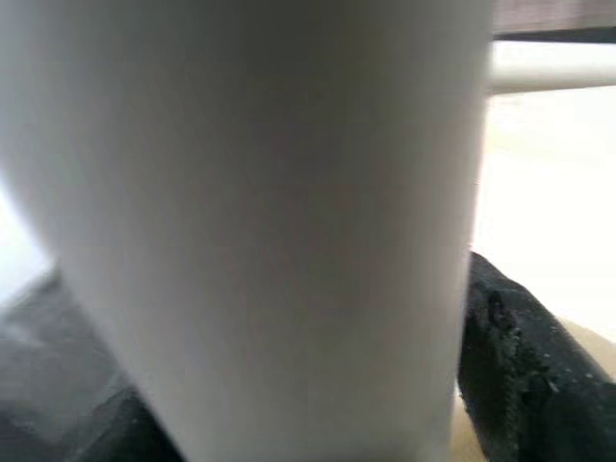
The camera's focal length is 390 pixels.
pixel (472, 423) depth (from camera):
0.07 m.
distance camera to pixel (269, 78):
0.05 m.
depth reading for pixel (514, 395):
0.06 m.
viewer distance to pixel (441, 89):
0.05 m.
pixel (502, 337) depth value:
0.06 m.
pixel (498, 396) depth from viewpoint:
0.06 m.
